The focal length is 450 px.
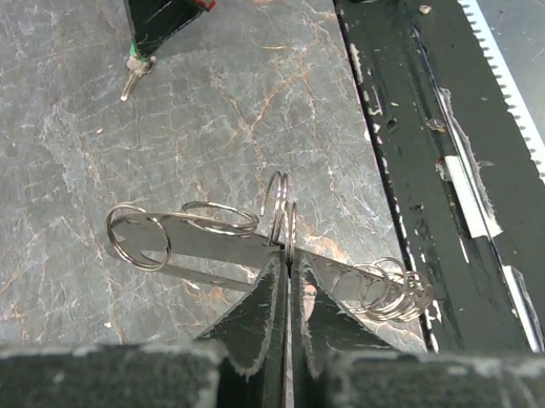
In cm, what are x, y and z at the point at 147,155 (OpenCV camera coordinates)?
(-10.2, -4.0, 38.0)

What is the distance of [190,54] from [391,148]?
20.6cm

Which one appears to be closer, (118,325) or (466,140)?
(118,325)

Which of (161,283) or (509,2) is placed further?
(509,2)

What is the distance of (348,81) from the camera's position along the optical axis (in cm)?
39.2

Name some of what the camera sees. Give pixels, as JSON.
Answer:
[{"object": "keyring", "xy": [278, 205]}]

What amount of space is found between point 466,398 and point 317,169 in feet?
1.081

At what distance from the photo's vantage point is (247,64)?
41.3cm

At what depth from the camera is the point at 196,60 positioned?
1.379 feet

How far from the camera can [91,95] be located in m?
0.414

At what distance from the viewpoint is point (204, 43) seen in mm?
429

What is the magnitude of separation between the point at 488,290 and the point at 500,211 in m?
0.061

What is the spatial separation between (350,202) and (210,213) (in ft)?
0.349

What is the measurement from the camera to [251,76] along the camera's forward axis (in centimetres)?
40.6

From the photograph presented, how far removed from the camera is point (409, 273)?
309mm

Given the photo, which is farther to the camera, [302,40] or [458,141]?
[302,40]

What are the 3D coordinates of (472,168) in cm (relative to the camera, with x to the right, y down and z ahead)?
(15.3, -2.7, 34.0)

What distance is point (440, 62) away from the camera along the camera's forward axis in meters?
0.388
